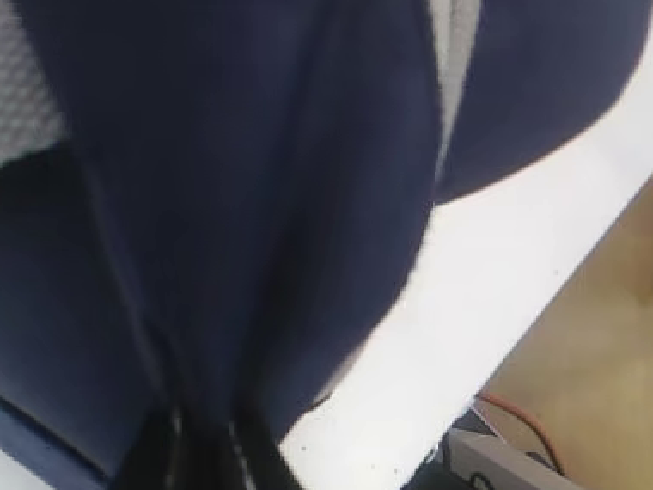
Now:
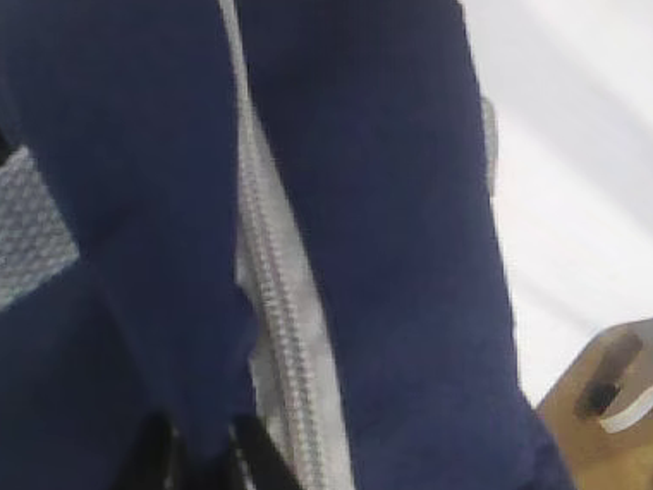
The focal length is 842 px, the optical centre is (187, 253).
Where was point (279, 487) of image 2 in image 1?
on the gripper
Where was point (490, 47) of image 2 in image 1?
out of view
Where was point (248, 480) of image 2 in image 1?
on the gripper
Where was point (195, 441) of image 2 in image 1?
on the gripper
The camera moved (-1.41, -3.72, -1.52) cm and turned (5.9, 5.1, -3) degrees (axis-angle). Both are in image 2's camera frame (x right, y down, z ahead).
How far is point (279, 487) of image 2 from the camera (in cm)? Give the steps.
Match in image 1: it moves with the camera, so can't triangulate
Depth by eye ≈ 9.4 cm
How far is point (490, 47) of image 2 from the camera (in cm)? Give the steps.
Match in image 1: out of view, so can't triangulate
Depth by eye ≈ 43.3 cm
